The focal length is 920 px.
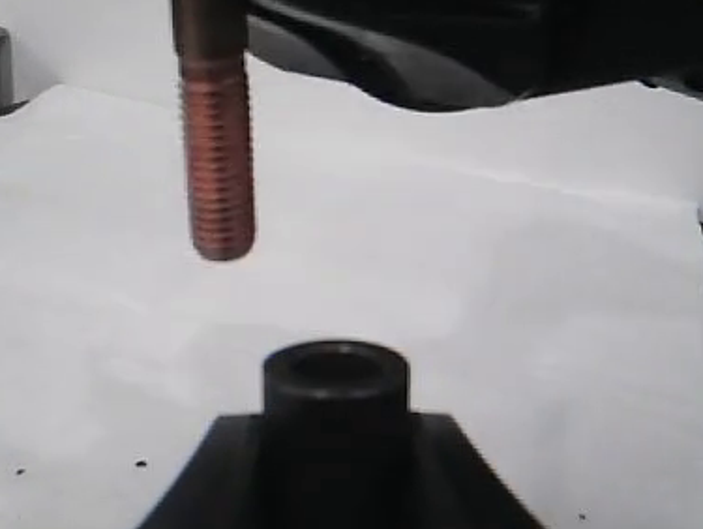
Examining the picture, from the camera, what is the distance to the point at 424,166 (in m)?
0.792

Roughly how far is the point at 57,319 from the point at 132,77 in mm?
462

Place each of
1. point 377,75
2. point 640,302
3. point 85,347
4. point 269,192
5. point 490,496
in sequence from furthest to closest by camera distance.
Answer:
1. point 269,192
2. point 640,302
3. point 85,347
4. point 377,75
5. point 490,496

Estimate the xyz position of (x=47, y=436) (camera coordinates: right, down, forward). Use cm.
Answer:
(-12.4, 7.0, 38.0)

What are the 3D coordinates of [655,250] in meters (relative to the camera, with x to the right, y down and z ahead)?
(0.210, -0.010, 0.652)

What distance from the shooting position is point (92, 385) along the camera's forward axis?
419 mm

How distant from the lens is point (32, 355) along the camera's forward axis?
438 mm

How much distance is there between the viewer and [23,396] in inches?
15.90

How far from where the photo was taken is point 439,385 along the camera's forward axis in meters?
0.449

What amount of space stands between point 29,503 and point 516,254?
37.1 cm

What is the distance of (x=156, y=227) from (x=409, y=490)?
518 millimetres

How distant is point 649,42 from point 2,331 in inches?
14.89

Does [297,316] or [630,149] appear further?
[630,149]

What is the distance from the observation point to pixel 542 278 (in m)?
0.586

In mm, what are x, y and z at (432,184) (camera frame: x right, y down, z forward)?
(65, -64, 744)

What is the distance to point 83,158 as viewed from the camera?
71.8 cm

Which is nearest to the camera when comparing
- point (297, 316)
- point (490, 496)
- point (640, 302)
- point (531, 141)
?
point (490, 496)

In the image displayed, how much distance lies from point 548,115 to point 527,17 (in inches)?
25.03

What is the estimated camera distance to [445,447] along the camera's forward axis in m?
0.105

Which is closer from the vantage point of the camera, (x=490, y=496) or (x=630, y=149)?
(x=490, y=496)

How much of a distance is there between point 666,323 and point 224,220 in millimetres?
462

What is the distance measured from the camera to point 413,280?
563 mm

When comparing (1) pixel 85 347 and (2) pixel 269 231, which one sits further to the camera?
(2) pixel 269 231
